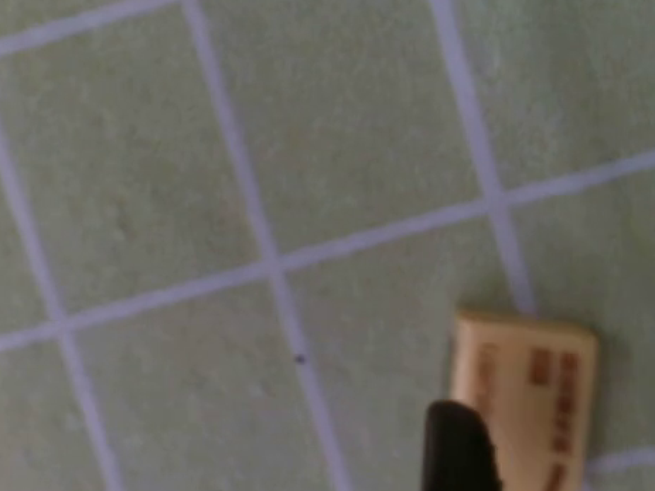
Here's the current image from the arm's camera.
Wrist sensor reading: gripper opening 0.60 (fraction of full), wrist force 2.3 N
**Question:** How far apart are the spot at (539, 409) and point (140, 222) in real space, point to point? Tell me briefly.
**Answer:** Around 8.1 cm, point to point.

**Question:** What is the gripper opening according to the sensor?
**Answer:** The gripper opening is 0.60 of full.

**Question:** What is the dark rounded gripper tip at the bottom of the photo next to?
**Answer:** A tan block with printing

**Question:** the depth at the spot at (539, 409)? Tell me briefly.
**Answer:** Depth: 15.9 cm.

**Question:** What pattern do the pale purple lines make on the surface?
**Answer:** A grid of squares

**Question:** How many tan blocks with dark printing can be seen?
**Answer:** There is one tan block with dark printing.

